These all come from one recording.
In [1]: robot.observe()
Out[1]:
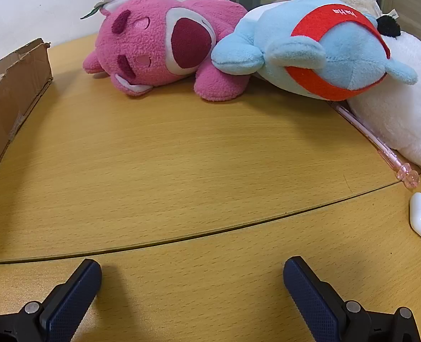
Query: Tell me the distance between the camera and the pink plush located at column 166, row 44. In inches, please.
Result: 7.1
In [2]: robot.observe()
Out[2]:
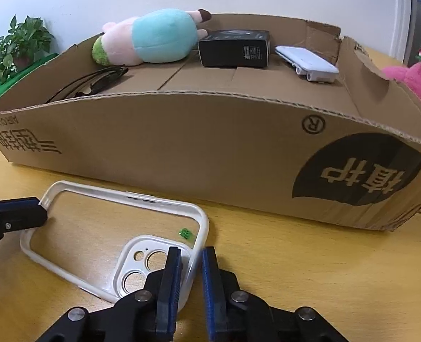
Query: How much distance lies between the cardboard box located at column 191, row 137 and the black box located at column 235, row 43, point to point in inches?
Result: 9.3
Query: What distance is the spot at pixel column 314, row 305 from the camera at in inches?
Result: 3.8
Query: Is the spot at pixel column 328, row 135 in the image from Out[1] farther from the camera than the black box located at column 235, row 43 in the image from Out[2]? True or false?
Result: False.
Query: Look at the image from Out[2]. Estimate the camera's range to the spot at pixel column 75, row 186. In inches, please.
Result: 6.3
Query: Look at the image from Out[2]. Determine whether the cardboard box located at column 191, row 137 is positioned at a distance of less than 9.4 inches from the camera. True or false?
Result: True.
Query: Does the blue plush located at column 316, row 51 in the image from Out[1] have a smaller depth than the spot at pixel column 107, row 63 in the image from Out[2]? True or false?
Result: True.
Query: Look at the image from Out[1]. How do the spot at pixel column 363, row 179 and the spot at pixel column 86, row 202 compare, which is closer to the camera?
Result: spot at pixel column 86, row 202
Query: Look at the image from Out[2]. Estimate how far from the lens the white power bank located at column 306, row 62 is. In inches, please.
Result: 10.0
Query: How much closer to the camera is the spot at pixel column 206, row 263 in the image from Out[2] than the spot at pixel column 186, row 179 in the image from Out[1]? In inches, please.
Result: 1.7
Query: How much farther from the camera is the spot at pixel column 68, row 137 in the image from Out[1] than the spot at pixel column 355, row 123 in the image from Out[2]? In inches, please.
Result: 3.9
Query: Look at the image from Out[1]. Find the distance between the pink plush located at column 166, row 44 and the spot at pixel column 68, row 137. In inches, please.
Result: 4.9
